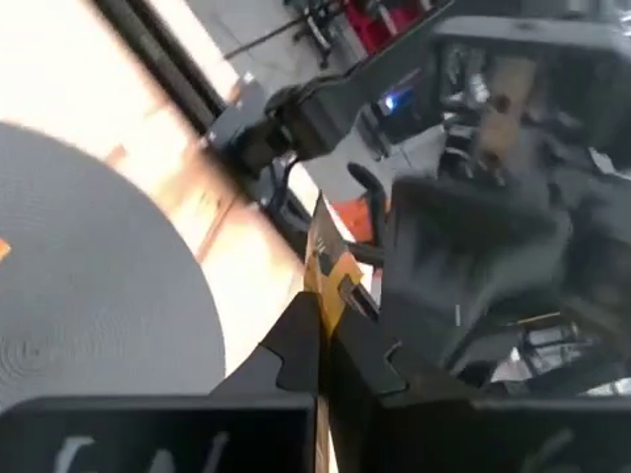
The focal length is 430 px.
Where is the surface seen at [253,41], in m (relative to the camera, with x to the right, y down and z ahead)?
(-0.413, -1.276, 2.758)

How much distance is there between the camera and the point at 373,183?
7.885ft

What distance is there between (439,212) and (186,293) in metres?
0.323

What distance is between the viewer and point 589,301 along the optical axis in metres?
0.184

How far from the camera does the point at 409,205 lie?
159 mm

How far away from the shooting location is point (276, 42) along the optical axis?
312.1 cm

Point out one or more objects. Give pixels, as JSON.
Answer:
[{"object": "tea bag", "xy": [318, 263]}]

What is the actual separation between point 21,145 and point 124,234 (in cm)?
11.0

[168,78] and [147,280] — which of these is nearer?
[147,280]

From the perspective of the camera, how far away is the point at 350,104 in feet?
1.607

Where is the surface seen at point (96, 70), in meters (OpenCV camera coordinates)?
(-0.230, -0.175, 0.427)

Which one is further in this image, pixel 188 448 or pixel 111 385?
pixel 111 385

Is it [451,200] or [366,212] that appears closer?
[451,200]

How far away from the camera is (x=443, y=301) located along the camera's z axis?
5.98 inches

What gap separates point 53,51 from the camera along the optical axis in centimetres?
38.8

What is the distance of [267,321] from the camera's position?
0.518 meters

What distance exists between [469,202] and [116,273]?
312 millimetres

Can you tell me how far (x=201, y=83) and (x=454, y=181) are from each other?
479 mm
